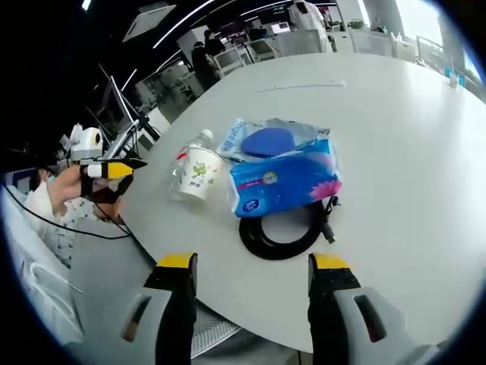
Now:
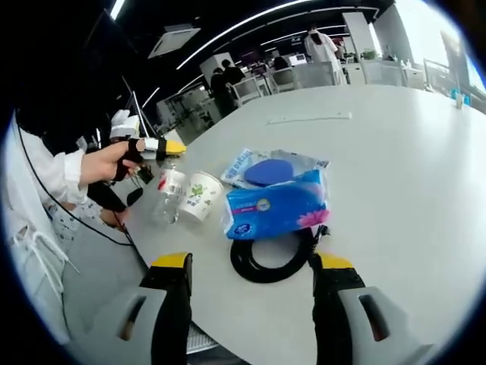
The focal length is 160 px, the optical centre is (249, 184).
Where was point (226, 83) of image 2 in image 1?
[206, 55]
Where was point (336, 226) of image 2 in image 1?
[346, 197]
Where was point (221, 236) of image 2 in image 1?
[229, 215]
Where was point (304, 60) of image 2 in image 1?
[287, 28]
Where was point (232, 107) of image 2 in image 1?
[215, 79]
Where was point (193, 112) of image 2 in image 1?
[173, 88]
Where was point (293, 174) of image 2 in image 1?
[294, 143]
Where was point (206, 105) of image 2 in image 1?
[186, 79]
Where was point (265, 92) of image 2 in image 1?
[247, 61]
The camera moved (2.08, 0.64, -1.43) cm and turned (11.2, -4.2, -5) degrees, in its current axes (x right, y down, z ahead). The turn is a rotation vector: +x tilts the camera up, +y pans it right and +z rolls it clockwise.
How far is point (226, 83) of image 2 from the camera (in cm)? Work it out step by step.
Match in image 1: (206, 55)
Lens distortion: too large to triangulate
Depth ≈ 301.6 cm
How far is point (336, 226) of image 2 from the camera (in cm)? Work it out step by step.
Match in image 1: (346, 197)
Lens distortion: too large to triangulate
Depth ≈ 17.9 cm
